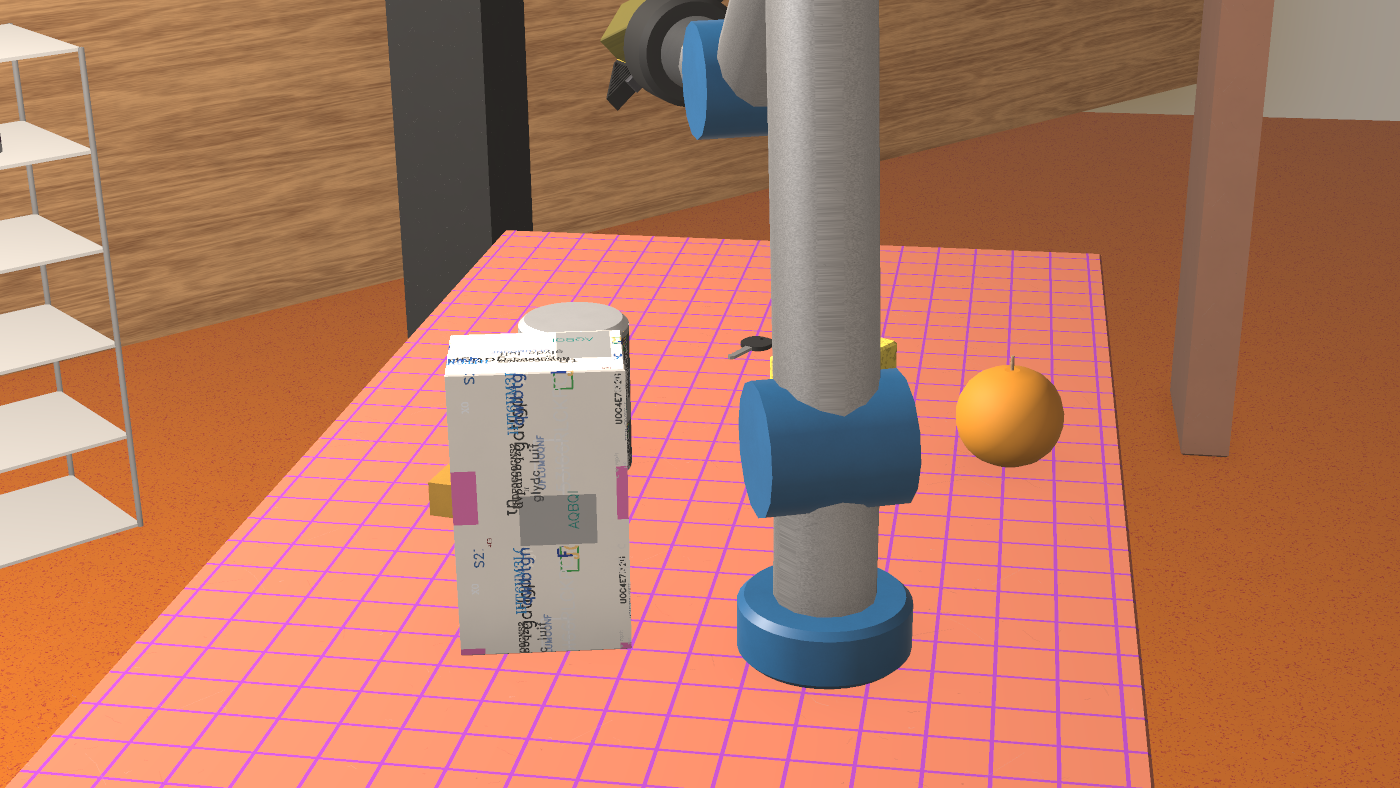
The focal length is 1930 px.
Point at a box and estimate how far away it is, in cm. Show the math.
Location: (539, 491)
Opposite edges: (533, 333), (546, 651)
Size in pixels = sqrt((546 - 533)**2 + (651 - 333)**2) = 318 px
True size ~ 17.9 cm
Depth = focal length * true size / size in pixels = 1930 * 17.9 / 318 = 108.6 cm
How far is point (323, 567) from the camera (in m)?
1.188
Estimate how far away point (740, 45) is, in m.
1.136
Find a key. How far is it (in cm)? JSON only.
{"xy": [752, 346], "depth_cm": 154.3}
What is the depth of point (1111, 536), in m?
1.221
